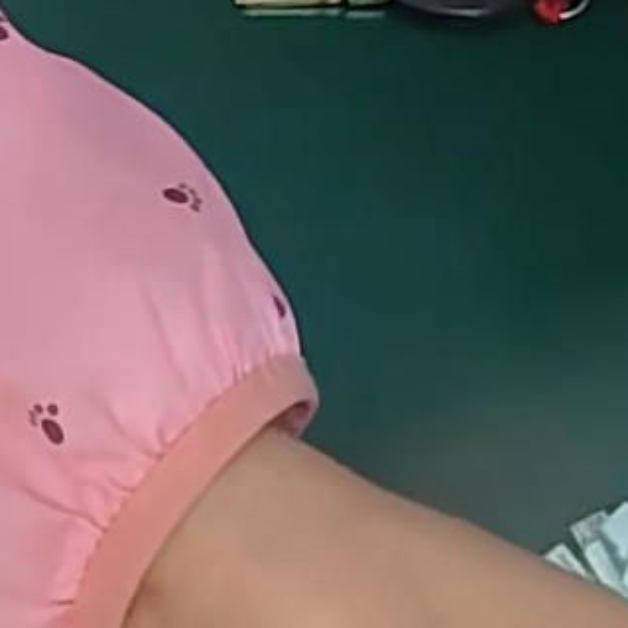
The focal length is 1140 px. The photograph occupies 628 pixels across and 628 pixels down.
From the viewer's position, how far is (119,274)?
0.189 metres

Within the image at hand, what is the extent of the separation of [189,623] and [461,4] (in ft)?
0.673

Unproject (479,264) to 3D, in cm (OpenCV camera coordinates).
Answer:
(9.2, -2.8, 64.8)

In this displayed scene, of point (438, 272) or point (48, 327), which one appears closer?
point (48, 327)

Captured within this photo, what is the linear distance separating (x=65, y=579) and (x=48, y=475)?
0.020m

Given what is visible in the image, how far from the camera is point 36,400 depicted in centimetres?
17.7

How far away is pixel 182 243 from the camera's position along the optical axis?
196 millimetres

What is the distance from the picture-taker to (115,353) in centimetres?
18.3

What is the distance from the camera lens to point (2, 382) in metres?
0.176

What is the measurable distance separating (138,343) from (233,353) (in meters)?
0.018

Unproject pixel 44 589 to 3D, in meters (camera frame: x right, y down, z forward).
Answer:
(-0.044, 0.045, 0.189)

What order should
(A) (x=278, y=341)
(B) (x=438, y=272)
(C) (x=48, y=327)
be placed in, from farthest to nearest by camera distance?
(B) (x=438, y=272), (A) (x=278, y=341), (C) (x=48, y=327)

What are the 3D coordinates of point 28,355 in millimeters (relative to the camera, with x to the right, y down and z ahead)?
(-45, 7, 179)

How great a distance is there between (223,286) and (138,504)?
0.039 m

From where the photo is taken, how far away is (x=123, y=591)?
7.73 inches

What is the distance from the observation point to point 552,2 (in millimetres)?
330

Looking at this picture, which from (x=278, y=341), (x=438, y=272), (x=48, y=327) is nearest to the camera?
(x=48, y=327)

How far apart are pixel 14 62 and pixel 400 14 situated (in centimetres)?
15.7

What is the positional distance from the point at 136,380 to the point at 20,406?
0.060 feet

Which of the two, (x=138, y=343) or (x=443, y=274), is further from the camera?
(x=443, y=274)

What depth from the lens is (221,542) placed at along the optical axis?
184 mm

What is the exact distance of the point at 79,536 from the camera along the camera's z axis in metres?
0.187
